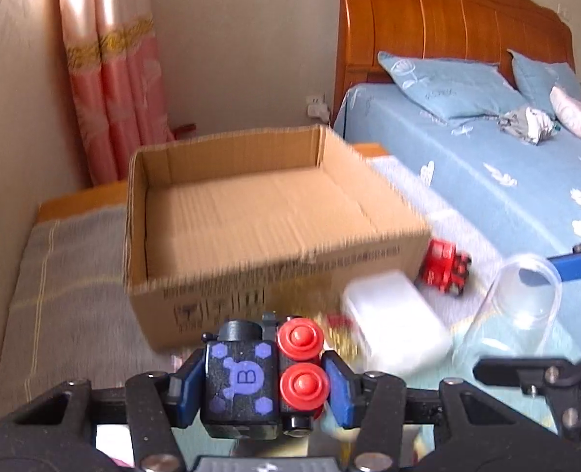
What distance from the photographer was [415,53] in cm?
132.3

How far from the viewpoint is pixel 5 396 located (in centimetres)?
21.8

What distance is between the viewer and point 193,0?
1101 mm

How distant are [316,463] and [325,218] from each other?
1.150 feet

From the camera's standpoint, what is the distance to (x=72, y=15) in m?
0.498

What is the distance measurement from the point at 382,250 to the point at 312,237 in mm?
99

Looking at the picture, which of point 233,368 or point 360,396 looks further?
point 233,368

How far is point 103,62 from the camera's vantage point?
0.587 metres

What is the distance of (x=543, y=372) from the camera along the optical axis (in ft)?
0.408

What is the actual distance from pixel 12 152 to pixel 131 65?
39.9 centimetres

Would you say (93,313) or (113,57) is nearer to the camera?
(93,313)

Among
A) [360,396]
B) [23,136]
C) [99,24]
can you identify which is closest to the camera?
[360,396]

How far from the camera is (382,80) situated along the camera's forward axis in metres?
1.344

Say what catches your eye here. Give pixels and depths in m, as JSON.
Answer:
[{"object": "open cardboard box", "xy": [271, 217], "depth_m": 0.399}]

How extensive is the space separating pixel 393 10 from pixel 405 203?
50.61 inches

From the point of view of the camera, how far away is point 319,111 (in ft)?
5.027

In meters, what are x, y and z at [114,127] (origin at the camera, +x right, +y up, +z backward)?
(-0.363, 0.236, -0.675)

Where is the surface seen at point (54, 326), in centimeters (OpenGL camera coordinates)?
(-22.1, -8.1, -28.0)
